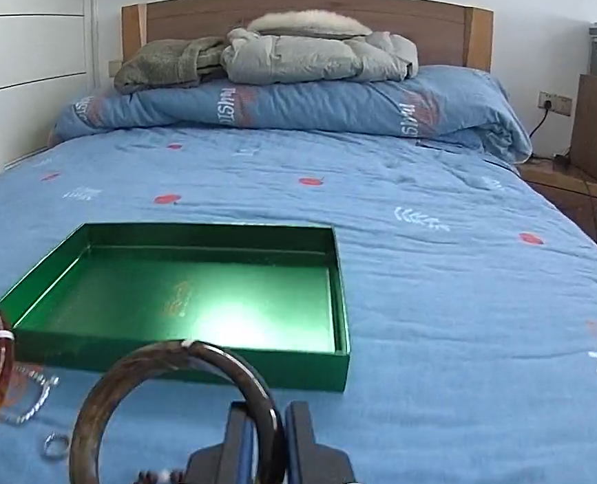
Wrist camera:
Report the point-to-point distance between the spot at pixel (240, 133) and the spot at pixel (368, 416). (in metres) 1.072 m
From the camera, how far is the spot at pixel (493, 296)? (in metres) 0.420 m
Compare the depth of the spot at pixel (208, 210) and the spot at pixel (121, 366); which is closer to the camera? The spot at pixel (121, 366)
Tell me the distance from the camera to the spot at pixel (135, 245). (in metres) 0.479 m
How do the spot at pixel (301, 269) and the spot at pixel (240, 133) compare, which is closer to the camera? The spot at pixel (301, 269)
depth of the spot at pixel (368, 416)
(in metres) 0.263 m
